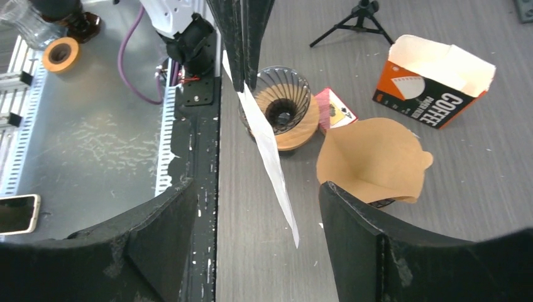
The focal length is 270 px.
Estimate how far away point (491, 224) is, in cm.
43.8
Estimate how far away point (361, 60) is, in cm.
56.5
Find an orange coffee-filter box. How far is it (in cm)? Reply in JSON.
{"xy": [434, 78], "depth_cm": 39.8}
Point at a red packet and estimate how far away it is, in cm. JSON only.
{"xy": [336, 113], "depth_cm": 51.7}
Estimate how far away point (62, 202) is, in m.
0.574
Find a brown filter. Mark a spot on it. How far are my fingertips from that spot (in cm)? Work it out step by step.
Where the fingertips would meet: pixel (257, 187), depth: about 14.9 cm
Brown filter: pixel (374, 160), depth: about 33.7 cm
Ahead = object depth - fingertip depth = 33.7 - 14.9 = 18.8 cm
Right of the fingertips: about 14.1 cm
Down from the fingertips: about -1.0 cm
Straight-line distance = sqrt(ahead^2 + right^2 + down^2) = sqrt(18.8^2 + 14.1^2 + (-1.0)^2) = 23.5 cm
